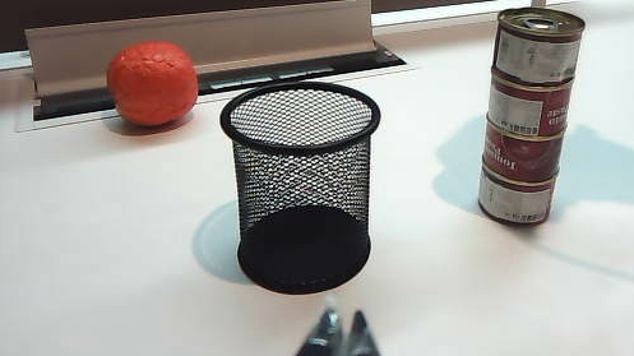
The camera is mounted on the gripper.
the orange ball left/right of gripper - Left.
